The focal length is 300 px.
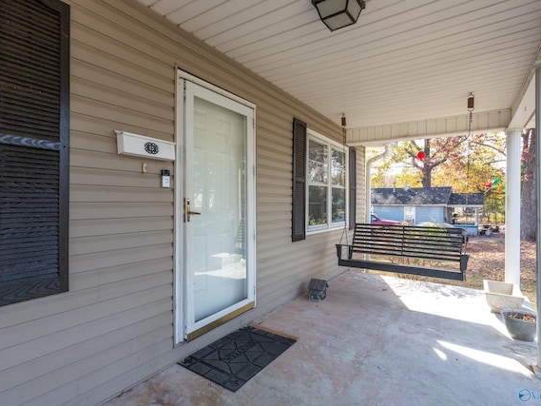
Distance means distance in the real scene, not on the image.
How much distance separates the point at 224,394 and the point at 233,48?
278 cm

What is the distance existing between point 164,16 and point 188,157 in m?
1.06

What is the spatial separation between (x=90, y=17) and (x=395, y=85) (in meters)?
3.08

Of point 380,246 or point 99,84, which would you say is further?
point 380,246

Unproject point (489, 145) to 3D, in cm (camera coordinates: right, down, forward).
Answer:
(957, -250, 1344)

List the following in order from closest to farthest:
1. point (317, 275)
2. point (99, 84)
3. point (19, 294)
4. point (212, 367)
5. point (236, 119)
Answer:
point (19, 294) → point (99, 84) → point (212, 367) → point (236, 119) → point (317, 275)

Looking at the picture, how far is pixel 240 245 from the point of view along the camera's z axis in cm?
314

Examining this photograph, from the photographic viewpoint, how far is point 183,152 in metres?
2.43

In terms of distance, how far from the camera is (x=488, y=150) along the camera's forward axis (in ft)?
45.0

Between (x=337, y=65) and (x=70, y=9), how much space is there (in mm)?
2267

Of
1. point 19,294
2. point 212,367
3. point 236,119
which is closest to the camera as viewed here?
point 19,294

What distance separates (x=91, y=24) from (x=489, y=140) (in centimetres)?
1600

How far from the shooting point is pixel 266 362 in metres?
2.42

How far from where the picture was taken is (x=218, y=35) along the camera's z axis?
2.49 meters

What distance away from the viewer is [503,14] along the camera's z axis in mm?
2201

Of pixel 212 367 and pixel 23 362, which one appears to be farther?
pixel 212 367

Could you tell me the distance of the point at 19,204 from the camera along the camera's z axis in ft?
4.90

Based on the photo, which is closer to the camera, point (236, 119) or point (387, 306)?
point (236, 119)

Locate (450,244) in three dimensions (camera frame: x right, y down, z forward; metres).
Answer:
(2.28, 0.53, 3.89)

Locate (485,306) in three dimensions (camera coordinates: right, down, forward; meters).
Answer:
(2.71, 1.31, 3.87)

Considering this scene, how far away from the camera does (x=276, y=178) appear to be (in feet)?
12.1

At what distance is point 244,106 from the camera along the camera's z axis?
10.3ft

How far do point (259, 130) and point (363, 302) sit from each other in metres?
2.59
